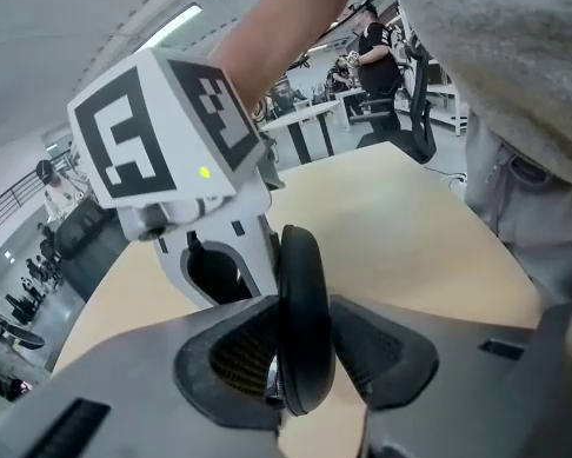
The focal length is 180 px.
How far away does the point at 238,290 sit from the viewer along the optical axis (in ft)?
0.51

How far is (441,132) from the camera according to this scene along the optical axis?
68.34 inches

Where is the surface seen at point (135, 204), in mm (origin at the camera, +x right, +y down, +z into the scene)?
(-106, -15, 105)

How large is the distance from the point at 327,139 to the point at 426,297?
223.0 centimetres

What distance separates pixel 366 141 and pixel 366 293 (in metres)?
1.27

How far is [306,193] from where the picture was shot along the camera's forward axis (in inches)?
15.73

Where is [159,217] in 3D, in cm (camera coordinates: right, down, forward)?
(-9.0, -0.7, 11.3)

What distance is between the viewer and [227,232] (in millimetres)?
130

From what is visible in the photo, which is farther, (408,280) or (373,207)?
(373,207)

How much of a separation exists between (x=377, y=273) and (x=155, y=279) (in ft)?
1.51

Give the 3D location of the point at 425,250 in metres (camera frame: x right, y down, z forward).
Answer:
(0.180, 0.032, 0.193)

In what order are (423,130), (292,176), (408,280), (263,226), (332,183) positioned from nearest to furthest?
(263,226) → (408,280) → (332,183) → (292,176) → (423,130)

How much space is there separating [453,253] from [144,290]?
0.59 m

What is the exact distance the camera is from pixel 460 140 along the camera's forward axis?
1452 mm

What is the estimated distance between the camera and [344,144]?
2.81 meters

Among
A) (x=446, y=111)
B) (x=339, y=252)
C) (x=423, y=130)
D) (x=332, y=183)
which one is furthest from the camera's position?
(x=446, y=111)

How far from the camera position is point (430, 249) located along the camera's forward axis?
19.1 cm

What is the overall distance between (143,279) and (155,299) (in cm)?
12.1

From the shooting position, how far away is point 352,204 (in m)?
0.31

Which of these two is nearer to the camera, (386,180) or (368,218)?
(368,218)

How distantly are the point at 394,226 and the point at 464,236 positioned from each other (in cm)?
10.1

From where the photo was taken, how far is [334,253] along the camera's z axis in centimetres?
25.6
